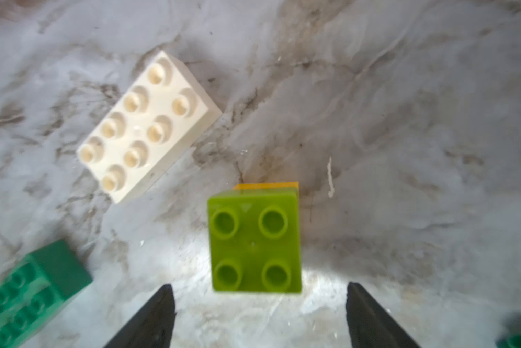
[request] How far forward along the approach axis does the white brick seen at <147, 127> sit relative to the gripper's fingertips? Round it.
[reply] Estimated 3 centimetres.
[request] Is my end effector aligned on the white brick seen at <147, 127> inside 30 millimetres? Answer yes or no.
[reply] No.
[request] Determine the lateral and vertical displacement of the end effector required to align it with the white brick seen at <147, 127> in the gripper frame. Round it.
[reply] Move 5 centimetres to the left and 6 centimetres up.
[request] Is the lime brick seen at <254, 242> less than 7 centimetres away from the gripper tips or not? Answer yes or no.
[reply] Yes.
